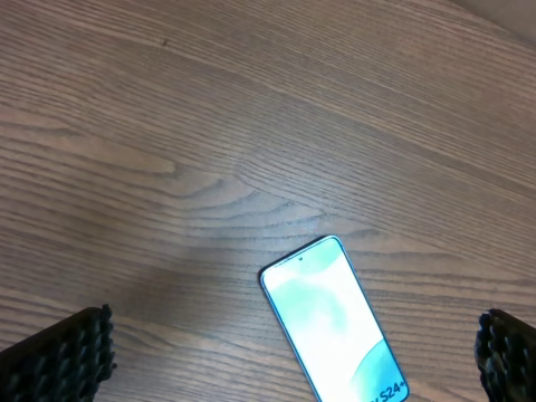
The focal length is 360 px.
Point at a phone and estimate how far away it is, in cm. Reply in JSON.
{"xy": [310, 285], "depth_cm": 29.8}
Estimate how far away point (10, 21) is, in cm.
26.9
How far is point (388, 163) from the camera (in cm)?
33.6
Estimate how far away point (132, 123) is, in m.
0.284
